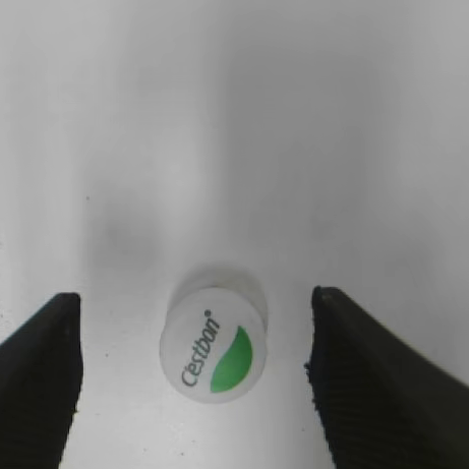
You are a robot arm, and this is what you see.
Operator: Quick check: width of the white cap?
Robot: 1.1 in
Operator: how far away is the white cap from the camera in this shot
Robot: 5.2 in
